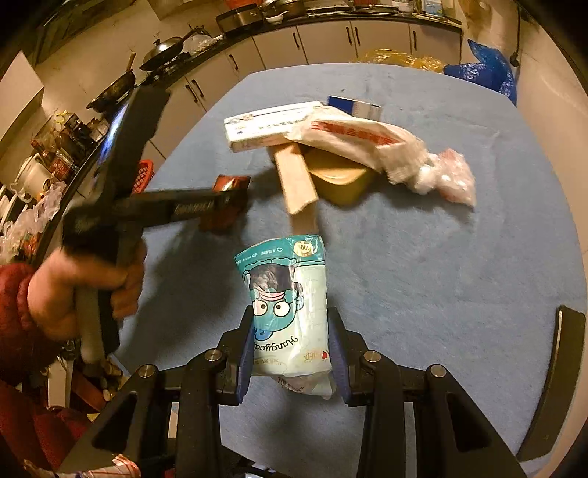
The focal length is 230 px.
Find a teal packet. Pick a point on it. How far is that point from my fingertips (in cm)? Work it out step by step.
Where the fingertips would meet: at (291, 315), depth ~ 12.9 cm
Teal packet: at (282, 273), depth ~ 11.3 cm
Ahead = object depth - fingertip depth = 11.3 - 12.9 = -1.6 cm
Right of the fingertips ~ -0.5 cm
Down from the fingertips ~ -2.7 cm
Total distance = sqrt(ahead**2 + right**2 + down**2) = sqrt((-1.6)**2 + (-0.5)**2 + (-2.7)**2) = 3.2 cm
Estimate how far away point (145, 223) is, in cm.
12.4
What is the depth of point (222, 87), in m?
1.071
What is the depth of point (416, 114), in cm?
25.2
